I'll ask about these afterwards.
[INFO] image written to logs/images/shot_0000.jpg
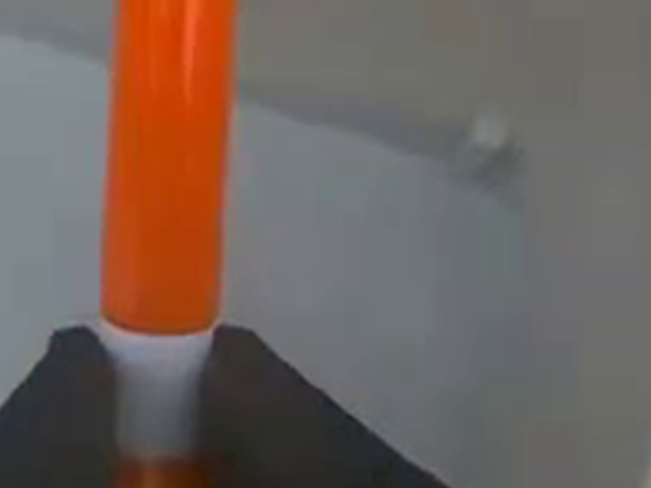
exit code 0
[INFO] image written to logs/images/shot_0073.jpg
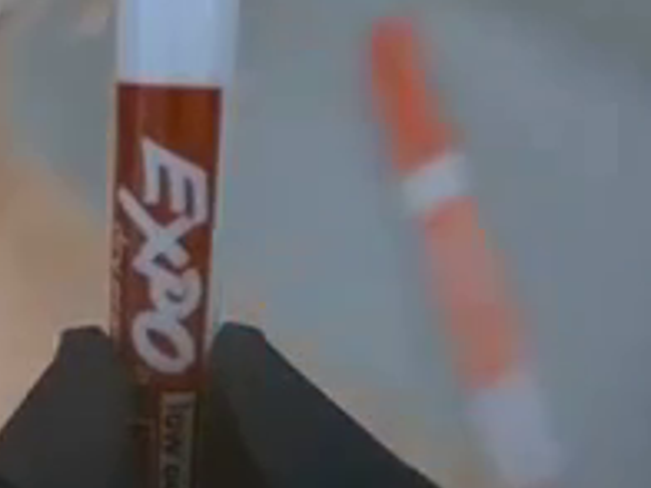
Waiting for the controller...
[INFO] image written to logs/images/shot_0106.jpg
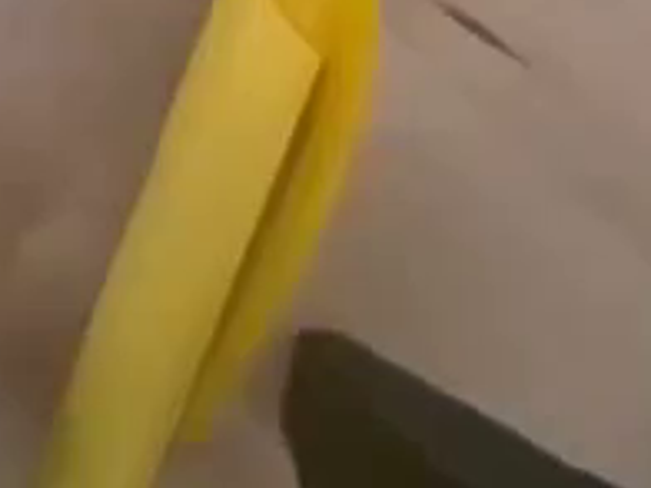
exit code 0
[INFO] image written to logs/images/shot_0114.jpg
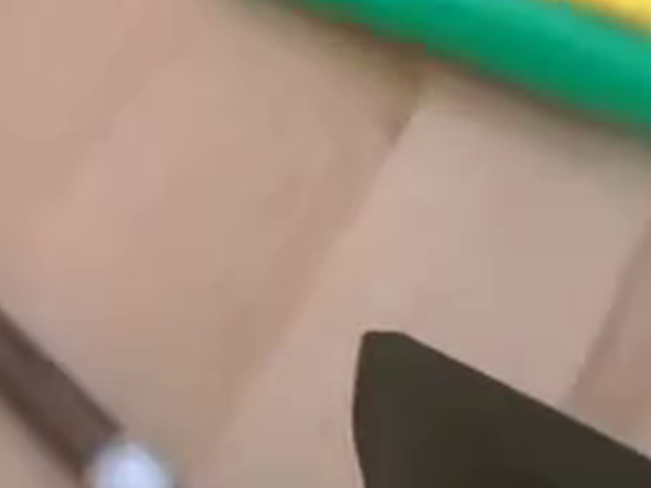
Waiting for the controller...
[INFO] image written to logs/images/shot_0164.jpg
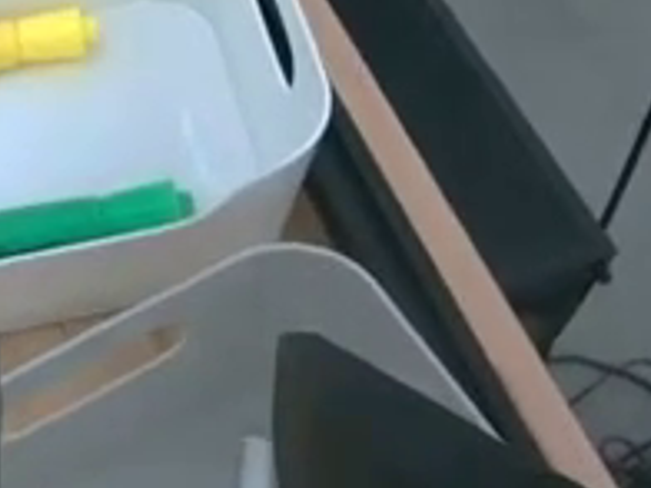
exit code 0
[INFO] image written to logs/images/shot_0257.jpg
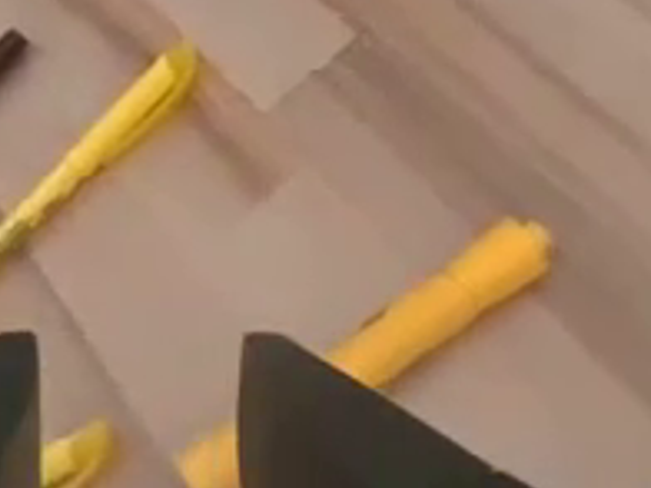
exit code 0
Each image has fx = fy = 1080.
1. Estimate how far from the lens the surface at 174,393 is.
The depth is 13 inches.
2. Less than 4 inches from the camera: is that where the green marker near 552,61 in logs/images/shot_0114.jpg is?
no
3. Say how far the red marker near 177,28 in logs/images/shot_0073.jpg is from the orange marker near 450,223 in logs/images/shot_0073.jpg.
Looks like 9 inches.
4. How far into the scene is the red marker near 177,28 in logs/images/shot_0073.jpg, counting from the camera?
I'd say 3 inches.
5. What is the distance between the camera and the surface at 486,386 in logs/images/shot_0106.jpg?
That's 4 inches.
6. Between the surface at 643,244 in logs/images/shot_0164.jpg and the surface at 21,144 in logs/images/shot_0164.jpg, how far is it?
It comes to 43 inches.
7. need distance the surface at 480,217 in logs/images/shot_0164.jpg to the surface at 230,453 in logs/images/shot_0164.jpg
My estimate is 18 inches.
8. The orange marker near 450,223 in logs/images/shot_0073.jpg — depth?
It's roughly 12 inches from the lens.
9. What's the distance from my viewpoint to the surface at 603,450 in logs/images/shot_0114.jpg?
I'd say 3 inches.
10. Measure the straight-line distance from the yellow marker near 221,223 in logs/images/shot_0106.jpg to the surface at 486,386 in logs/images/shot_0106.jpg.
I'd say 1 inch.
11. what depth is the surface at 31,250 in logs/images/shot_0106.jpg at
Maybe 4 inches.
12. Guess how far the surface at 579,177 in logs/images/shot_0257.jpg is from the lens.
About 13 inches from the camera.
